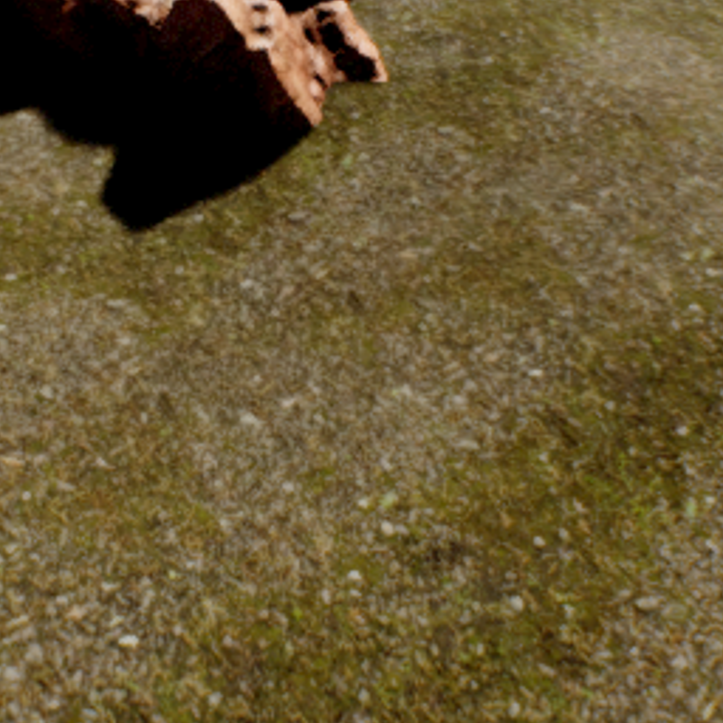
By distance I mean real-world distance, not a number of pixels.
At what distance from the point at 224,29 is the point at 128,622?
402cm

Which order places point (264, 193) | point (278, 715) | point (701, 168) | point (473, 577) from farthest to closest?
point (701, 168)
point (264, 193)
point (473, 577)
point (278, 715)

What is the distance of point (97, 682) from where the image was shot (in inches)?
184

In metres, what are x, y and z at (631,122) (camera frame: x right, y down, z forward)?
(2.15, -1.98, 7.47)

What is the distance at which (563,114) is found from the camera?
24.3 feet

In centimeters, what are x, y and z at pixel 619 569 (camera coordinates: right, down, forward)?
(138, 107, 566)

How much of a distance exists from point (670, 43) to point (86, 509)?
678 cm

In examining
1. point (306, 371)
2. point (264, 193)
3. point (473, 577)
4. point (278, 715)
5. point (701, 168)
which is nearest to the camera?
point (278, 715)

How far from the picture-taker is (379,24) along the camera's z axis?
7.69 metres

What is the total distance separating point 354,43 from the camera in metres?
7.26

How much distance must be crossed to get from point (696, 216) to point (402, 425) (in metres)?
2.87

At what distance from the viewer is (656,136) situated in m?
7.42

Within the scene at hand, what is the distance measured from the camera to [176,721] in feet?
15.5

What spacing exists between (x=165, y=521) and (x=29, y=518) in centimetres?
74

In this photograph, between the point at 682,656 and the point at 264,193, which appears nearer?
the point at 682,656

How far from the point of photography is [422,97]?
7285 millimetres

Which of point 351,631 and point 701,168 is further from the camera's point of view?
point 701,168

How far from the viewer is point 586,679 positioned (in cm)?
532

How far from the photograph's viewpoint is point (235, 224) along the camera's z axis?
6.43 m

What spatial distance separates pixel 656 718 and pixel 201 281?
349 centimetres

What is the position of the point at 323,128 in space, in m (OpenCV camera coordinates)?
(-0.31, -1.86, 6.96)

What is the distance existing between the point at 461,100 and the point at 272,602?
4.25 metres
